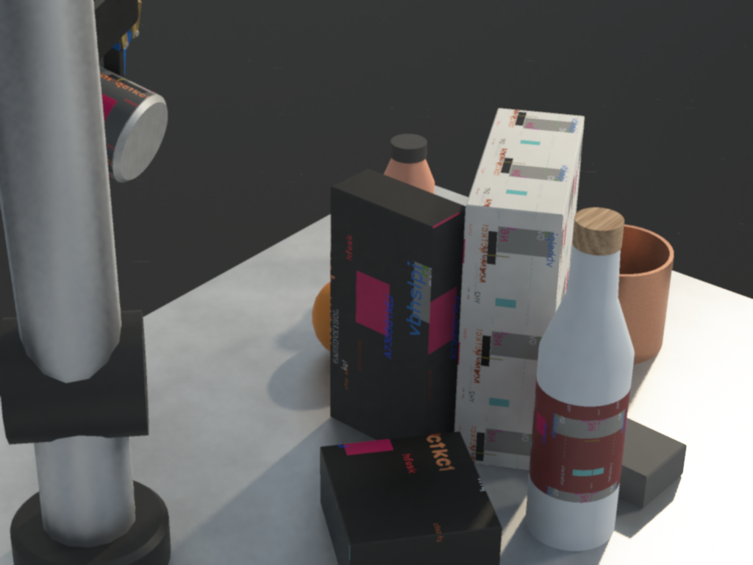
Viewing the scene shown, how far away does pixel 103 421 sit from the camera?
93.4 centimetres

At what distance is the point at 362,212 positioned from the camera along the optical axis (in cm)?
106.9

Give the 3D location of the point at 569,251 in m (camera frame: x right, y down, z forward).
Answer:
(0.141, -0.023, 1.159)

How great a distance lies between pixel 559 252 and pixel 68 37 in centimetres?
38.6

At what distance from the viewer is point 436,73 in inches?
134.00

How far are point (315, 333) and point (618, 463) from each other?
13.09 inches

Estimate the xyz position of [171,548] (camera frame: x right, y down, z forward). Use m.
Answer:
(-0.134, 0.174, 1.041)

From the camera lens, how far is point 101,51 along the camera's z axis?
3.771ft

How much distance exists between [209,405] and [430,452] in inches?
8.09

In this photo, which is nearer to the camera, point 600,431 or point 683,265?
point 600,431

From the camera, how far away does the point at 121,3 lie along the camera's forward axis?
1.144 m

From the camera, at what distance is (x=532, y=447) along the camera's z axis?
1037 mm

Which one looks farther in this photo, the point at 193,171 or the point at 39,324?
the point at 193,171

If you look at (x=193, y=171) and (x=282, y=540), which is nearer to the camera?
(x=282, y=540)

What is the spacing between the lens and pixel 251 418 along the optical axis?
117.1cm

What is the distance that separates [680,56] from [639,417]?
245.3 centimetres

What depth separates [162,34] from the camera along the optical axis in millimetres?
3576
